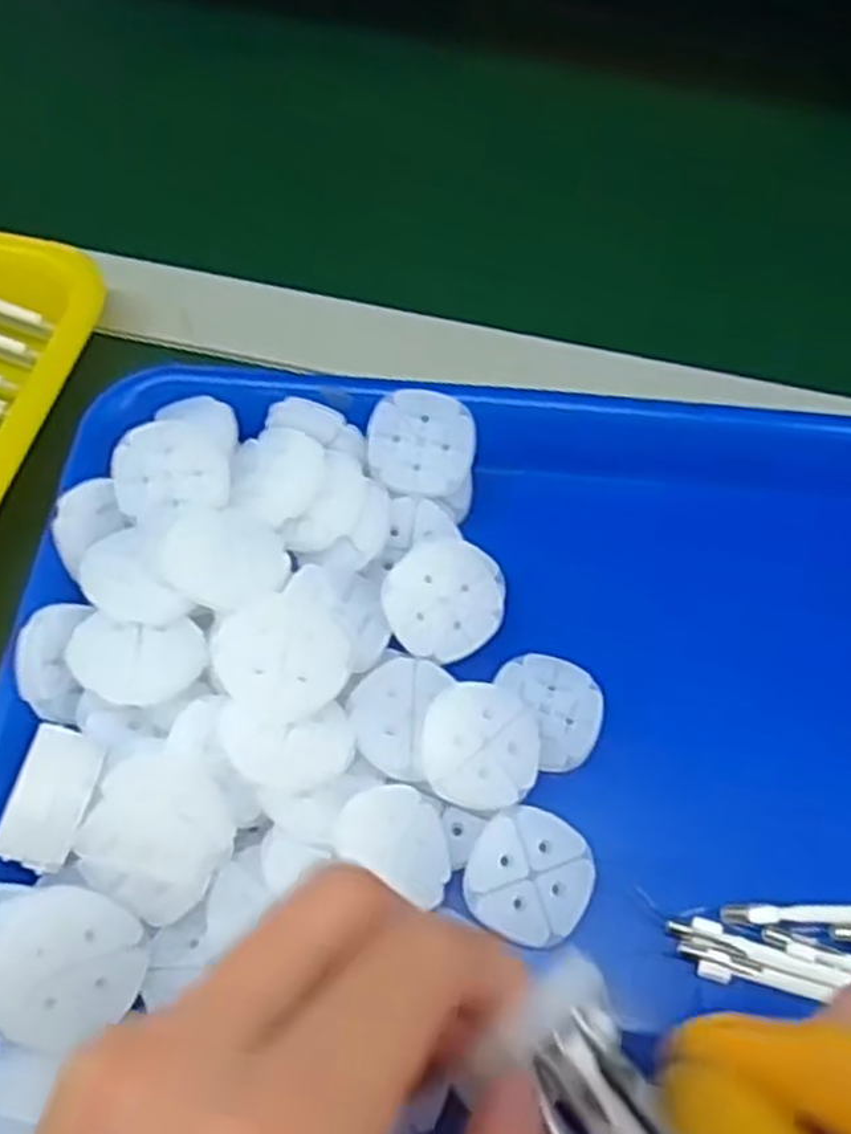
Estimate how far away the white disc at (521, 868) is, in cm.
26.5
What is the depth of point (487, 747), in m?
0.268
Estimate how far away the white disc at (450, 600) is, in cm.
29.5
